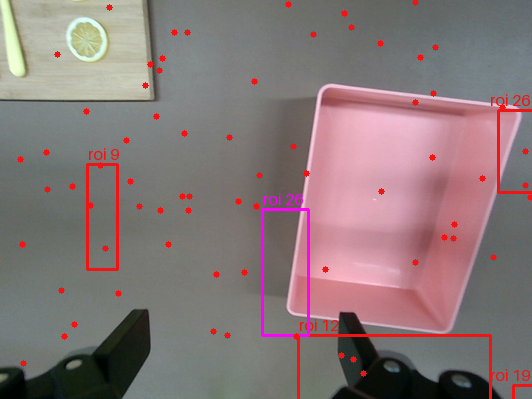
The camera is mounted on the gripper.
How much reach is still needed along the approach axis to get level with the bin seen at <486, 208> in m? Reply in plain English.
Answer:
Projected onto the approach axis, the distance from the fingertips to the bin seen at <486, 208> comes to 0.252 m.
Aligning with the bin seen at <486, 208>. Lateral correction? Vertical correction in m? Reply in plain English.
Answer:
The alignment correction needed for the bin seen at <486, 208> in the tool frame is 0.298 m right and 0.021 m up.
